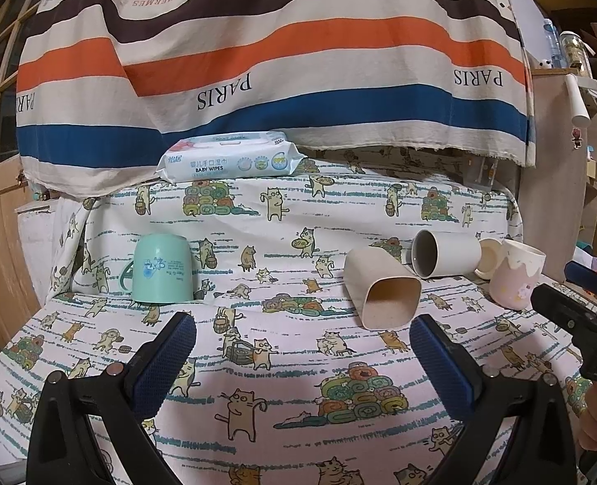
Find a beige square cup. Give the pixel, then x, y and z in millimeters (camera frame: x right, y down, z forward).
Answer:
(381, 294), at (106, 66, 309)

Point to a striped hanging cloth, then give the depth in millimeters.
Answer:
(261, 68), 348 millimeters

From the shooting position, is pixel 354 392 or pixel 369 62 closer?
pixel 354 392

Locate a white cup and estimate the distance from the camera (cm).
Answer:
[445, 253], 34.3 cm

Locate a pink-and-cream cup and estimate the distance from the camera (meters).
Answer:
(515, 275), 0.256 meters

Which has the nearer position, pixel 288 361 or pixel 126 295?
pixel 288 361

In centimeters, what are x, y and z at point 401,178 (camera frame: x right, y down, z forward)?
(19.1, -11.8, 43.5)

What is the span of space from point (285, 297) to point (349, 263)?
0.094 metres

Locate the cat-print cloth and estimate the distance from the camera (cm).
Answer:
(286, 378), 19.8 cm

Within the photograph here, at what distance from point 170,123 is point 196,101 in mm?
59

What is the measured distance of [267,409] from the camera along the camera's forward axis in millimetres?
166

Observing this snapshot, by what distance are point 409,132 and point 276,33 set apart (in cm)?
28.2

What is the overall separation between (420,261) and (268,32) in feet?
1.589

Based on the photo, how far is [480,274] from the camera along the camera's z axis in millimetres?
377

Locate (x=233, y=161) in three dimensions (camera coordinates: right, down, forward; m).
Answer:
(-0.089, -0.112, 0.329)

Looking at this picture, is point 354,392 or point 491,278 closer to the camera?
point 354,392

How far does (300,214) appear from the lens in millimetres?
373

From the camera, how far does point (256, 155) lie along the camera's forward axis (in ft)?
1.094

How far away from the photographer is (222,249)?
1.227ft

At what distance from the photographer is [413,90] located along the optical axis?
12.84 inches

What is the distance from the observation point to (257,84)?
1.184 feet

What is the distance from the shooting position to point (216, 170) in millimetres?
329

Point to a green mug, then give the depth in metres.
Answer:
(161, 269), 0.279 metres
